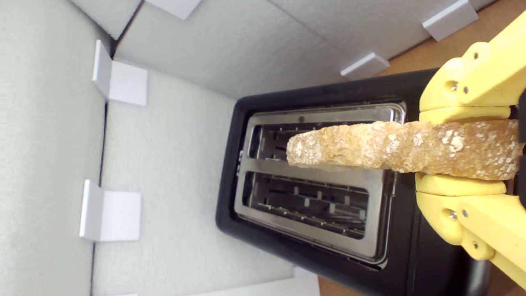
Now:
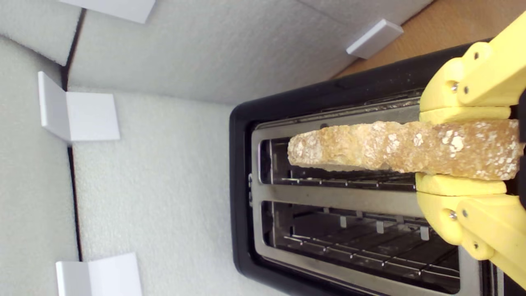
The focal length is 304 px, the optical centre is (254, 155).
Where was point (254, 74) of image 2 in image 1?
[263, 77]
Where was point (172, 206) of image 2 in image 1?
[176, 167]
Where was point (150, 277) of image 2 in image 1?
[148, 215]
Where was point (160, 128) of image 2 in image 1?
[179, 105]
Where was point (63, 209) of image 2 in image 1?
[94, 148]
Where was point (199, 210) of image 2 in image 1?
[196, 176]
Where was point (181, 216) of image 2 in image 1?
[181, 176]
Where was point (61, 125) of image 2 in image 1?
[105, 84]
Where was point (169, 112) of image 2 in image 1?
[188, 94]
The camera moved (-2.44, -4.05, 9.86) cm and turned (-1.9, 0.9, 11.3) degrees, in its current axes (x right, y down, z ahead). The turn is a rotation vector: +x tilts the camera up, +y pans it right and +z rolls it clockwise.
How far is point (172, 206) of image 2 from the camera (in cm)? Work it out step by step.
Match in image 1: (176, 167)
Lens distortion: small
Without the rotation = (176, 167) rotated by (1.9, -0.9, -11.3) degrees = (174, 173)
Disparity in y = 173 - 206 = -33 px
Pixels from centre = 173 - 155 = 18 px
Depth = (focal length * move down - pixels from centre * move ahead) / disparity = (304 * (-4.05) - 18 * 9.86) / (-33) = (-1231.2 - 177.48) / (-33) = -1408.68 / (-33) = 42.7 cm
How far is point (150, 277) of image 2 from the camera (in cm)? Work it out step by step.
Match in image 1: (148, 215)
Lens distortion: small
Without the rotation = (148, 215) rotated by (1.9, -0.9, -11.3) degrees = (156, 225)
Disparity in y = 225 - 277 = -52 px
Pixels from centre = 225 - 155 = 70 px
Depth = (focal length * move down - pixels from centre * move ahead) / disparity = (304 * (-4.05) - 70 * 9.86) / (-52) = (-1231.2 - 690.2) / (-52) = -1921.4 / (-52) = 37.0 cm
